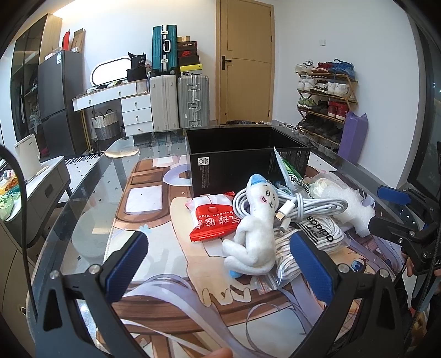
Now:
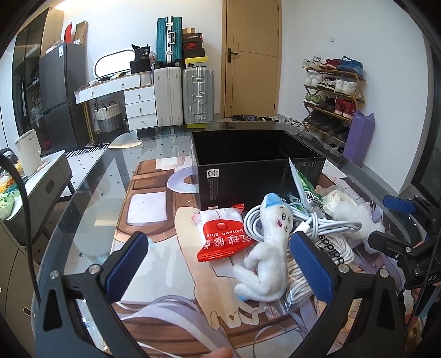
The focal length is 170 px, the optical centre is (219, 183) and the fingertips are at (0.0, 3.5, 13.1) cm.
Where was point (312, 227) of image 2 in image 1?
[298, 206]
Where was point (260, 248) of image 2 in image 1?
[246, 220]
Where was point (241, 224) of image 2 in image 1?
[231, 207]
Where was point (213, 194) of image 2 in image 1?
[204, 181]
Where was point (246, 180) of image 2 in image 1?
[234, 168]
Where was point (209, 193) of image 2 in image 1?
[201, 181]
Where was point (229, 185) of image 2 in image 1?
[220, 173]
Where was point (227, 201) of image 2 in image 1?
[218, 189]
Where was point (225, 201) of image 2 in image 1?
[217, 189]
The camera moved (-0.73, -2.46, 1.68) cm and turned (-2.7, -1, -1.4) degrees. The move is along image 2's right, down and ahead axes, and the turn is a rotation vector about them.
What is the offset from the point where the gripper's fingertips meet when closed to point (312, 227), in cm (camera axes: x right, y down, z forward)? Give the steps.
Same point in image 1: (298, 206)
Lens distortion: too large to triangulate
Depth ~ 13.8 cm
Right of the camera ~ 8.7 cm
Down from the camera ~ 4.2 cm
From the fingertips = (right, down, depth) - fingertips = (8.7, 4.2, 13.8) - (0.0, 3.5, 13.1) = (8.7, 0.7, 0.7) cm
Would closing now pinch that exact spot? no
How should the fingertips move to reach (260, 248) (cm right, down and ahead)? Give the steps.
Same point in image 1: (246, 220)
Lens distortion: too large to triangulate
Depth ~ 11.8 cm
Right of the camera ~ 3.1 cm
Down from the camera ~ 4.9 cm
From the fingertips = (right, down, depth) - fingertips = (3.1, 4.9, 11.8) - (0.0, 3.5, 13.1) = (3.1, 1.4, -1.3) cm
Would closing now pinch that exact spot? maybe
